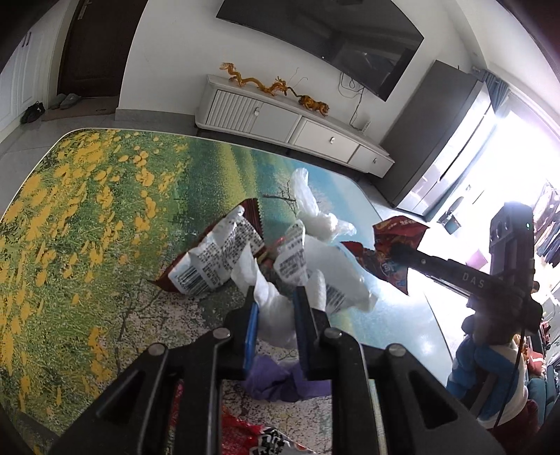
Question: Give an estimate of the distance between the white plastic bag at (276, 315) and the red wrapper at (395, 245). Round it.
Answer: About 15 cm.

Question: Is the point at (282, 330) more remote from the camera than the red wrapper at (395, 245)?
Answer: No.

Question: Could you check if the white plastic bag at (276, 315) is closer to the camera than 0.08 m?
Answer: No.

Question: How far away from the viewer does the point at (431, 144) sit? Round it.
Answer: About 150 cm.

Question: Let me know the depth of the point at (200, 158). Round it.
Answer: About 27 cm.

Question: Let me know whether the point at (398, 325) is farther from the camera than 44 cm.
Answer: No.

